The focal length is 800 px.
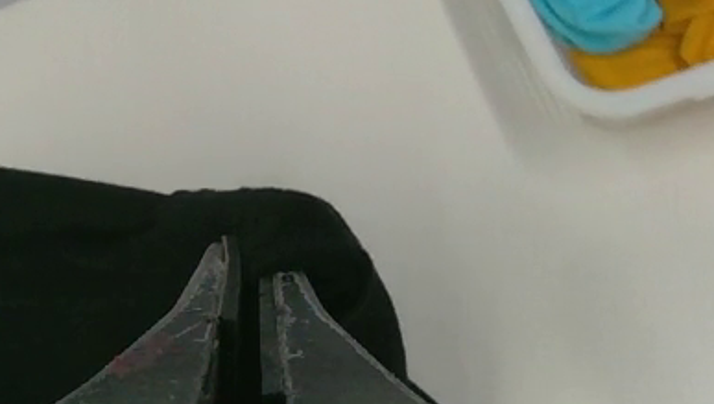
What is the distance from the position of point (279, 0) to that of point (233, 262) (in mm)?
526

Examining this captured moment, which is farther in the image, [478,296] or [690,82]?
[478,296]

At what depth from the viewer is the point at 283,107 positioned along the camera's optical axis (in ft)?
1.916

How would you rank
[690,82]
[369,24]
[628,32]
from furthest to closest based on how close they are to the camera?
[369,24] → [628,32] → [690,82]

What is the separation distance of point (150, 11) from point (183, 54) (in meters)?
0.061

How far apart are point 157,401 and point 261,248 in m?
0.064

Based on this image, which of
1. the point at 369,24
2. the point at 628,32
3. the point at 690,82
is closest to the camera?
the point at 690,82

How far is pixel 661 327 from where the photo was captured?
1.539 ft

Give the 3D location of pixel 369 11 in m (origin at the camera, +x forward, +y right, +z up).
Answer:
(0.599, 0.009, 0.144)

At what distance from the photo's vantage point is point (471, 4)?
0.581 m

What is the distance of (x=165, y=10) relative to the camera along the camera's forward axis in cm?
65.1

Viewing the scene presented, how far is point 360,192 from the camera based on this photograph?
54.4 centimetres

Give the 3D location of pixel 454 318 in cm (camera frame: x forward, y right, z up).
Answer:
(49.7, 5.7, -7.0)

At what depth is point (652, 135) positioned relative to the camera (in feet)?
1.682

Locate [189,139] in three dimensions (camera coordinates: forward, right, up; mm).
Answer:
(593, -128, 48)

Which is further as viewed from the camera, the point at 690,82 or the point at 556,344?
the point at 556,344

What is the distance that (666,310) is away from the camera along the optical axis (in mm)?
472

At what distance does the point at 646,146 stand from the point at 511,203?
0.291ft

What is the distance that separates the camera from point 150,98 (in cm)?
61.7

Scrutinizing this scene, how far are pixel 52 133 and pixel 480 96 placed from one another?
340mm

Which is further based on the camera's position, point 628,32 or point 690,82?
point 628,32

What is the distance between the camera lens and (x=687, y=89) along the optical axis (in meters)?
0.409
